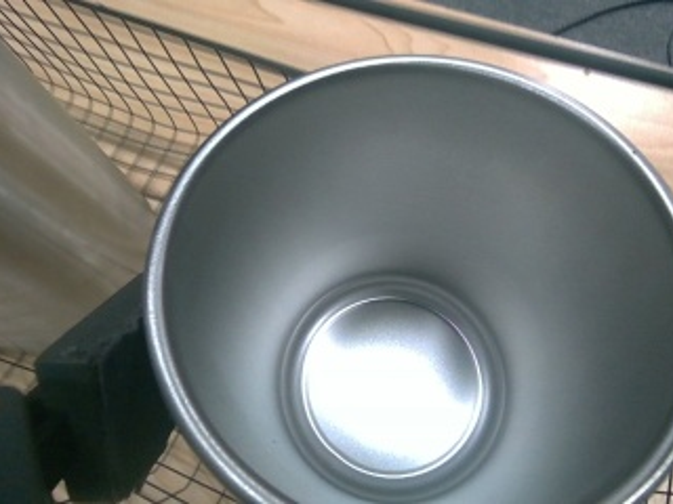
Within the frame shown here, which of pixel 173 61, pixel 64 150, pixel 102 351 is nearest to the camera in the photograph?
pixel 102 351

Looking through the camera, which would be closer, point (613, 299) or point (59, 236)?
point (613, 299)

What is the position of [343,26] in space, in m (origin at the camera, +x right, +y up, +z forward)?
(0.005, 0.132, 0.267)

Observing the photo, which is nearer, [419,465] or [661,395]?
[661,395]

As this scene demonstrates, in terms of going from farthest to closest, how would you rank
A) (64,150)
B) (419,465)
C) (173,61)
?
(173,61) → (64,150) → (419,465)

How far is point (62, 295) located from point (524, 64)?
246 mm

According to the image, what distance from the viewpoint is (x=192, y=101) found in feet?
0.83

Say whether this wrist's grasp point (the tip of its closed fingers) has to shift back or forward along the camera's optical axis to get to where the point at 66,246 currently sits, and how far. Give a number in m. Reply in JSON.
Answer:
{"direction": "forward", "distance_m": 0.049}

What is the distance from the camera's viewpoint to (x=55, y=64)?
10.67 inches

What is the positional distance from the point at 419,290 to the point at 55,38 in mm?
272

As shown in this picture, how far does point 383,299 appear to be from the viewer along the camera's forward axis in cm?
12.1

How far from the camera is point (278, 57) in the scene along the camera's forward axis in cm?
26.1

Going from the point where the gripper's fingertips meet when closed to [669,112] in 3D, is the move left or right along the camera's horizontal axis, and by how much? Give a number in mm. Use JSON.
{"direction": "right", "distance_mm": 156}

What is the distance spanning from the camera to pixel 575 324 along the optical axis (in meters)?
0.08

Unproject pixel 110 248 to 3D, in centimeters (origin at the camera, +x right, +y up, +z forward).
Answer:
(-8.5, 0.1, 17.8)

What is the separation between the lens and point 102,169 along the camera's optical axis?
172 mm

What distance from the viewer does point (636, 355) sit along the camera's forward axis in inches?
2.75

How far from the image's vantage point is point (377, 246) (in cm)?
10.6

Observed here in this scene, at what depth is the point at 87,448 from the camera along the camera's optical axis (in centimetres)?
6.4

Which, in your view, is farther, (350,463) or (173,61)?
(173,61)

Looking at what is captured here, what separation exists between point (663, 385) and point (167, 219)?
0.08 metres

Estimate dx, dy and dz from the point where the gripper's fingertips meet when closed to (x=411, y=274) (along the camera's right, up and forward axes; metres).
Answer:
(0.002, 0.001, 0.002)

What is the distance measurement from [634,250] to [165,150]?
22.2cm

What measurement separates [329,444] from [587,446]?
0.06m

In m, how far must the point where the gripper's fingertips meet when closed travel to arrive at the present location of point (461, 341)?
0.02

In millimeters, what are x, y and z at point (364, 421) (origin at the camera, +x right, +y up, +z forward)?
(7, -39, 106)

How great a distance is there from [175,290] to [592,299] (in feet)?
0.23
